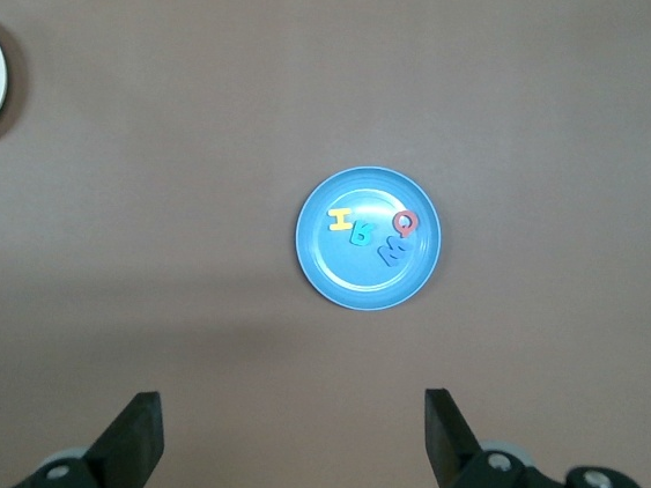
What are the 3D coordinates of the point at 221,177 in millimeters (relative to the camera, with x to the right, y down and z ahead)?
(-147, -94, 632)

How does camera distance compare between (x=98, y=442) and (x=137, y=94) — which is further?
(x=137, y=94)

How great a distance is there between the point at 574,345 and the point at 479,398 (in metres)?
0.156

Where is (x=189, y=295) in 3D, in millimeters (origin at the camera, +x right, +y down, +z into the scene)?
(-195, 73, 641)

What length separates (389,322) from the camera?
641 mm

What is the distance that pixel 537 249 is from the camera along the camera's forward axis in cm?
63.5

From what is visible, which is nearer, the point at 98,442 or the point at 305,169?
the point at 98,442

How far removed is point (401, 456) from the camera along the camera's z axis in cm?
65.2

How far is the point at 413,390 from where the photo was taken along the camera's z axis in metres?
0.646

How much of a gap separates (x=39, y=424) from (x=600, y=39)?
97.8cm

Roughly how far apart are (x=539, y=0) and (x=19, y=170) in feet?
2.557

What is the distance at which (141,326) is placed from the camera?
2.112 feet

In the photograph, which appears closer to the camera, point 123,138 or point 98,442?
point 98,442

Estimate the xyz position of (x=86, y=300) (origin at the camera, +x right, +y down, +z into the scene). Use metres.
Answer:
(-0.345, 0.081, 0.642)

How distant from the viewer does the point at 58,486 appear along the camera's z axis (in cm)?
9.9

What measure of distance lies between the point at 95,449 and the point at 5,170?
0.673 metres

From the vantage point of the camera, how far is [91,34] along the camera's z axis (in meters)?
0.623

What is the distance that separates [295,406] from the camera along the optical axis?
0.649m

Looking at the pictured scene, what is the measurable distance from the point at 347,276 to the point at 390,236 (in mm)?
82

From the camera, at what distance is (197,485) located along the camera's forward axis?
657mm

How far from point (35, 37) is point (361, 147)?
49.1 cm
